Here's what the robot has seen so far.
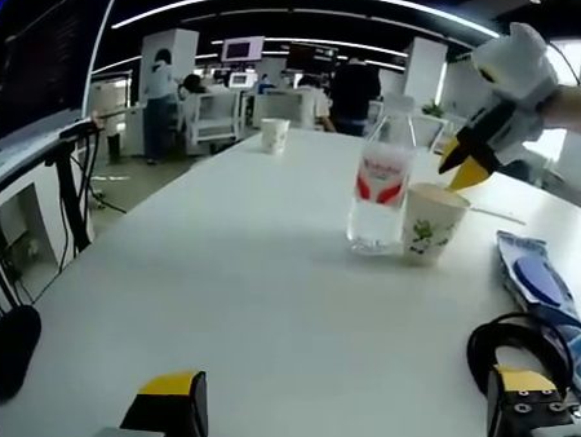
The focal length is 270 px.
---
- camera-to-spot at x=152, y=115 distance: 2.90 metres
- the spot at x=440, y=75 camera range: 4.17 metres
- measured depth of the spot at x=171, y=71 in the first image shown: 2.77 metres
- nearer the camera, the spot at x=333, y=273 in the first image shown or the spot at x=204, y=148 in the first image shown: The spot at x=333, y=273 in the first image shown
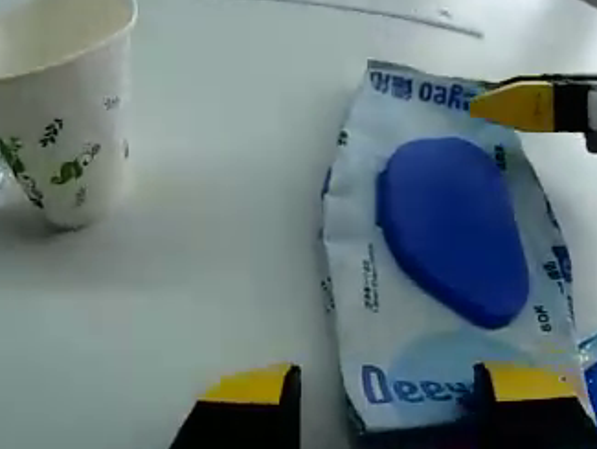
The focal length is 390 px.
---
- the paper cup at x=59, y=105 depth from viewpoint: 0.10 metres
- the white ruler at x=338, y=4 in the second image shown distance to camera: 0.32 metres
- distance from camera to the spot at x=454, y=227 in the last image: 0.16 metres
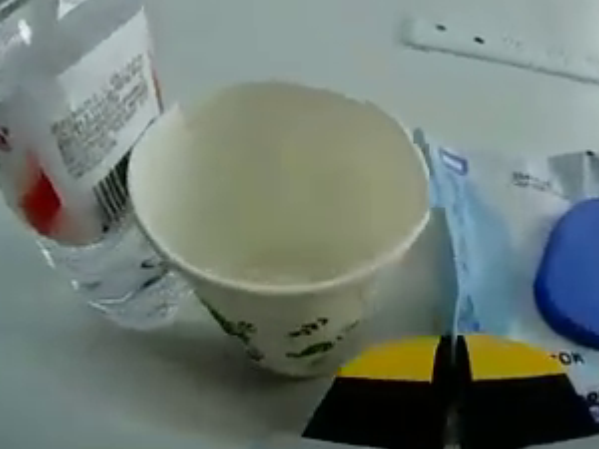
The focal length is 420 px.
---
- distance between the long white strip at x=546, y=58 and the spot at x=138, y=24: 0.32 metres
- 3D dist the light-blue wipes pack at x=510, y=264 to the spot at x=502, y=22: 0.29 metres
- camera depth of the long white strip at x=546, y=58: 0.28 metres
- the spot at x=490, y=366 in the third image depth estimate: 0.09 metres
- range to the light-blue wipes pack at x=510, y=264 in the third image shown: 0.14 metres
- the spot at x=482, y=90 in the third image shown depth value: 0.25 metres
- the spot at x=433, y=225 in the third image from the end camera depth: 0.26 metres
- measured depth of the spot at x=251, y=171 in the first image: 0.54 metres
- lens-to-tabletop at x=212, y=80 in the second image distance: 0.22 metres
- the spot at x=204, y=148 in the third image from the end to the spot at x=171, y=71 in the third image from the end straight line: 1.20 metres
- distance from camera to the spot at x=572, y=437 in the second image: 0.06 metres
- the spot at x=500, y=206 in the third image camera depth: 0.16 metres
